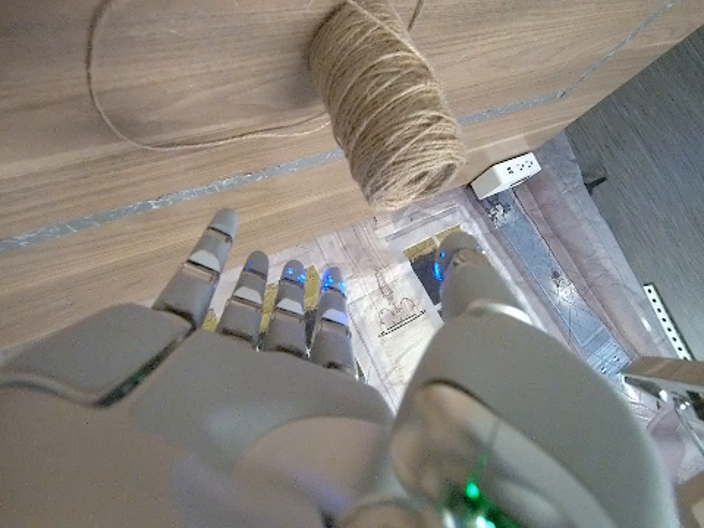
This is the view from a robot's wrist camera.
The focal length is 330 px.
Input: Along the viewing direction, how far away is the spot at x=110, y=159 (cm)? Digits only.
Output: 21.1
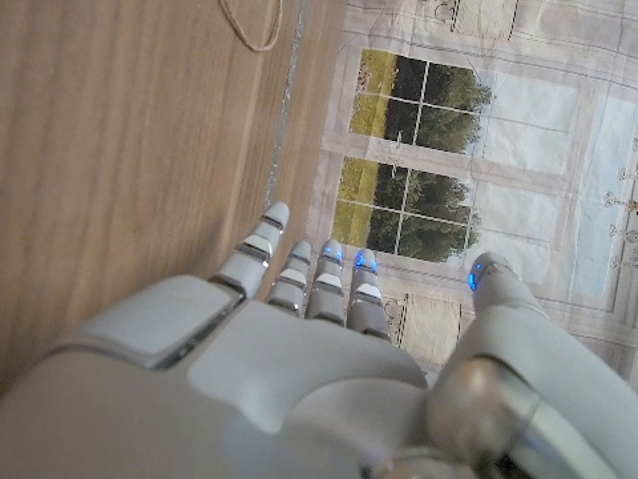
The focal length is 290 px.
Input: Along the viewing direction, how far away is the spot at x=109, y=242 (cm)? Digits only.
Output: 12.6
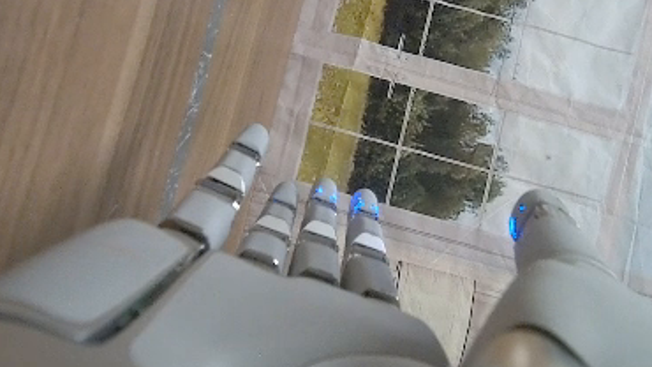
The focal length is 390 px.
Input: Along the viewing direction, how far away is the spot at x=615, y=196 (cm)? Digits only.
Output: 51.0
